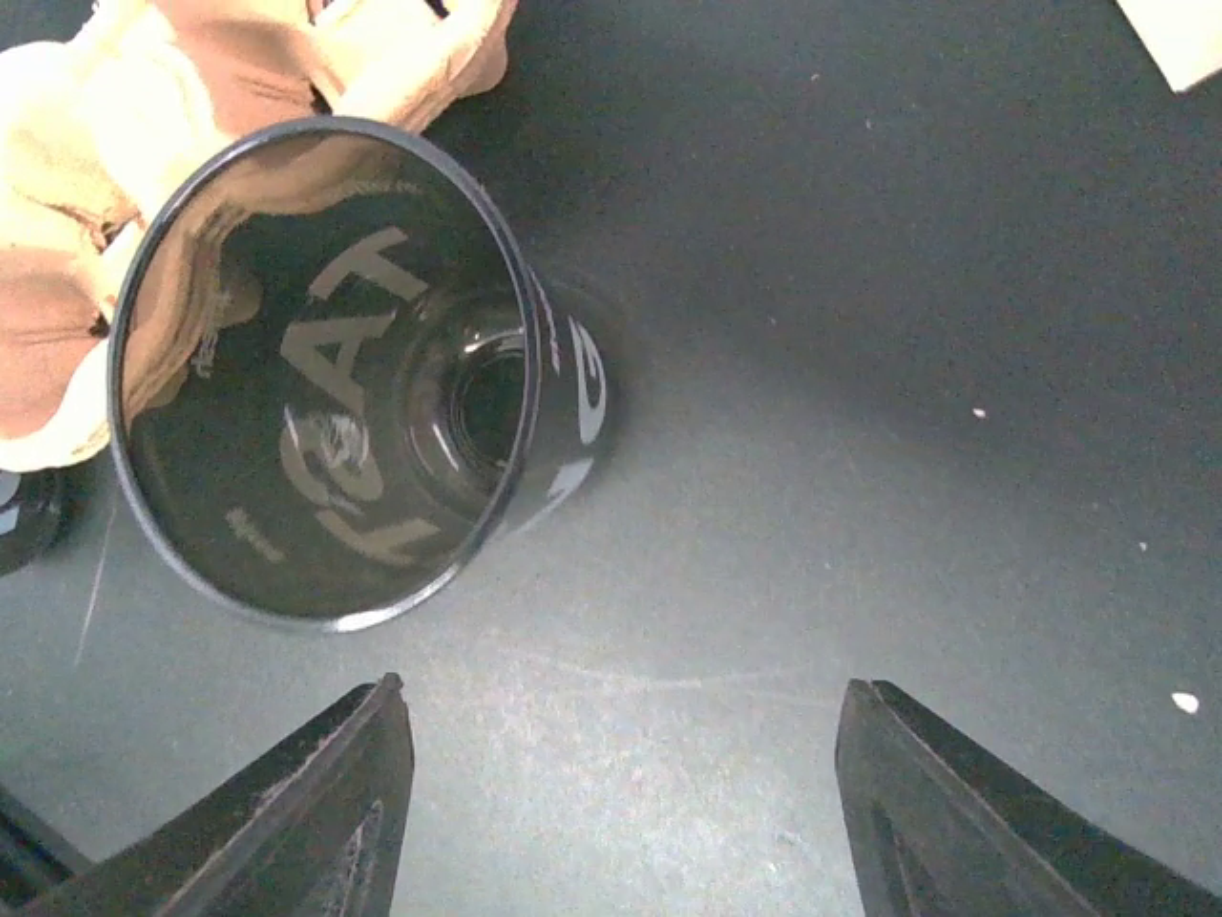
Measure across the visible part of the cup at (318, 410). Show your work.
Real size ≈ 8.4 cm
Endpoints: (285, 620), (364, 123)
Size in pixels = sqrt((364 - 285)^2 + (620 - 123)^2) = 503 px
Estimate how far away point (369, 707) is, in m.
0.083
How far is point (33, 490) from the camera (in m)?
0.243
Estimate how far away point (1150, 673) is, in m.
0.172
